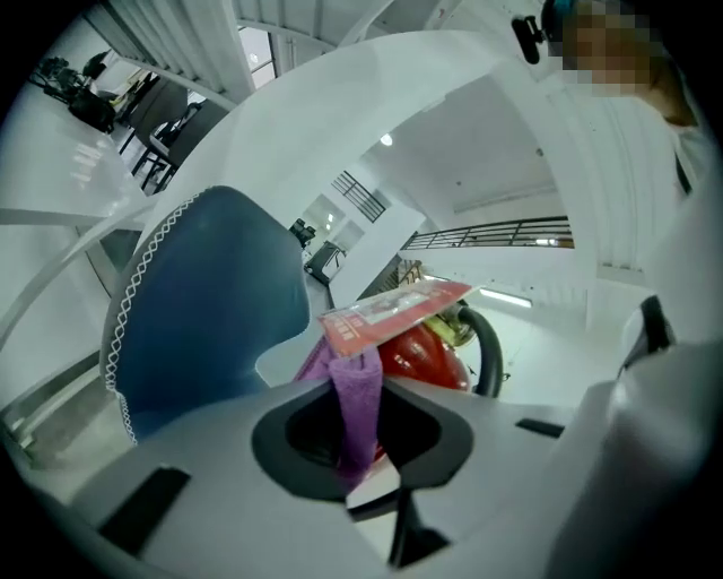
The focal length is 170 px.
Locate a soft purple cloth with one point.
(x=356, y=397)
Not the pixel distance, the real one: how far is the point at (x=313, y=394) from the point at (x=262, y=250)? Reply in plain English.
The vector from the point at (x=313, y=394) to the point at (x=262, y=250) has a length of 26.0 cm.
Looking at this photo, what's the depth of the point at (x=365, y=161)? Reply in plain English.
The depth at the point at (x=365, y=161) is 488.3 cm.
